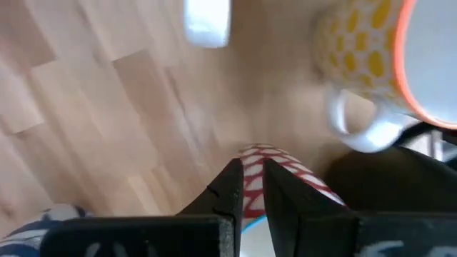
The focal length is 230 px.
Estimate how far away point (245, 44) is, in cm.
18.6
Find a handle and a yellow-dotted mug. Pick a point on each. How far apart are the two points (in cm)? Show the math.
Handle: pixel (207, 13), depth: about 8.9 cm
Yellow-dotted mug: pixel (384, 46), depth: about 9.4 cm
Offset across the image: about 7.3 cm
Depth offset = 9.4 - 8.9 = 0.5 cm
Total distance = sqrt(offset across the image^2 + depth offset^2) = sqrt(7.3^2 + 0.5^2) = 7.3 cm
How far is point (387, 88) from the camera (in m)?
0.103
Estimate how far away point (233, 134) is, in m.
0.207
